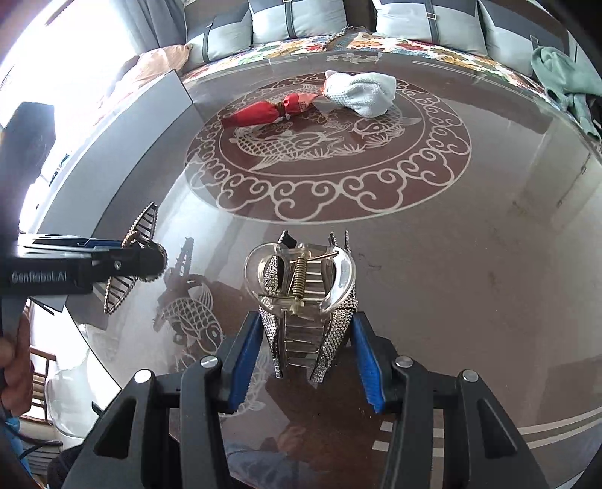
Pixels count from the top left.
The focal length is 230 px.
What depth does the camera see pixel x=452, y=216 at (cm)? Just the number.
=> 14.9
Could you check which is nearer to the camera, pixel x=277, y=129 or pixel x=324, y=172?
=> pixel x=324, y=172
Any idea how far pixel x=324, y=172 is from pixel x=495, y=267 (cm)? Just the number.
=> 15.9
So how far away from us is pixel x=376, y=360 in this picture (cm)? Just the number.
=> 7.9
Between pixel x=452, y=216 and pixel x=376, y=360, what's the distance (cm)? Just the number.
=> 13.1
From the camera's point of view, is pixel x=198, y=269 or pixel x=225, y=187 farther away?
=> pixel x=225, y=187
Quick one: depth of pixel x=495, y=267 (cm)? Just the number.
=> 12.5
